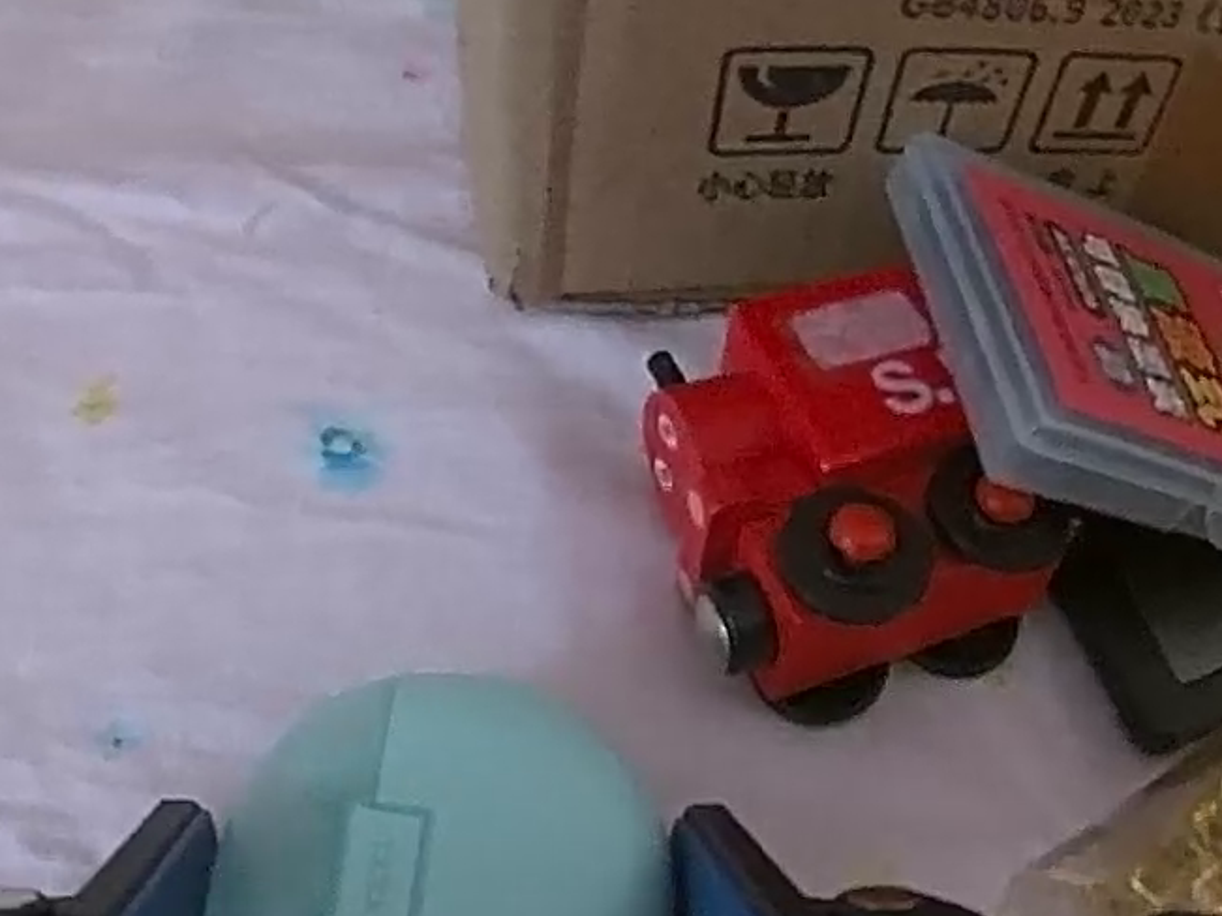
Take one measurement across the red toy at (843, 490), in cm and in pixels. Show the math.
Real span ≈ 5.5 cm
Endpoints: (744, 302), (941, 674)
Span in pixels = √((941 - 744)² + (674 - 302)²) = 421 px
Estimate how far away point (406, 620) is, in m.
0.184
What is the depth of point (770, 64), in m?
0.168
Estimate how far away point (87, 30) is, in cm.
24.6
